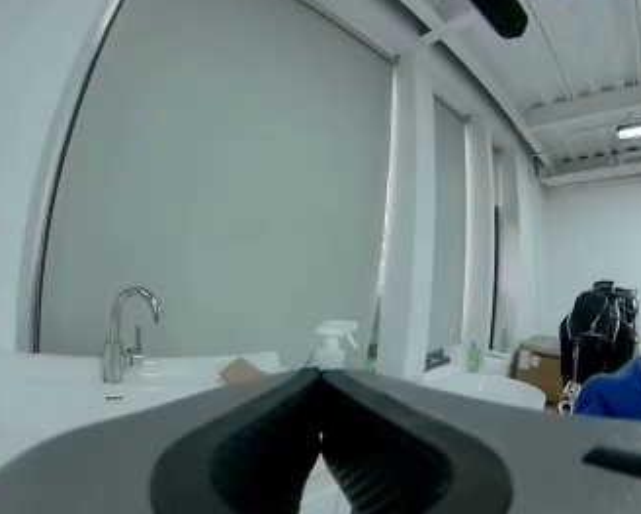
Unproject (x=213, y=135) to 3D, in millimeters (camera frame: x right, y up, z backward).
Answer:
(-405, 454, -1016)

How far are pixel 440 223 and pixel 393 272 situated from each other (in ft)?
2.431

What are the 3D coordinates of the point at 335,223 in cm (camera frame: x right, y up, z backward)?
(7.2, 16.3, -143.3)

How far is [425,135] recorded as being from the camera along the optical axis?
5.574 feet

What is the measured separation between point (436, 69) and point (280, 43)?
4.440 ft

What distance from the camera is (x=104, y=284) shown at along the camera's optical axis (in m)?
0.807

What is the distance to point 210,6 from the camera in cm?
94.4

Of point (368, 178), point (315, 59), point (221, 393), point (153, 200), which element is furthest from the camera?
point (368, 178)

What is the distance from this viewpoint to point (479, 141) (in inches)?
93.49

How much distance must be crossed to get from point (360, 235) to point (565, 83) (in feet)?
8.496

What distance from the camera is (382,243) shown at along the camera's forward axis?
5.513 feet

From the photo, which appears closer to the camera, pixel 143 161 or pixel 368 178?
pixel 143 161

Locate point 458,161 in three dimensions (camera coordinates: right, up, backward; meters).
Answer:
(1.202, 0.819, -2.327)

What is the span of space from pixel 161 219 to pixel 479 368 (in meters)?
2.377

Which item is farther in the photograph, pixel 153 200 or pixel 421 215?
pixel 421 215

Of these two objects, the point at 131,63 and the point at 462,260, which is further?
the point at 462,260

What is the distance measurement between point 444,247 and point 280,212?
144.3 cm

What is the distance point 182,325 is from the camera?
971 mm

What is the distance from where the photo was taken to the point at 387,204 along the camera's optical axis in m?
1.711

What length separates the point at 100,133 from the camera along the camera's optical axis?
0.765m

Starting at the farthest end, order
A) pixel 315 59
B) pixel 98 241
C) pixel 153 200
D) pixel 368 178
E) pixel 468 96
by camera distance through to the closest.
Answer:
pixel 468 96 → pixel 368 178 → pixel 315 59 → pixel 153 200 → pixel 98 241

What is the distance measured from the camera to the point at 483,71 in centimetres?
193.6

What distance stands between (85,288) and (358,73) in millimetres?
1716
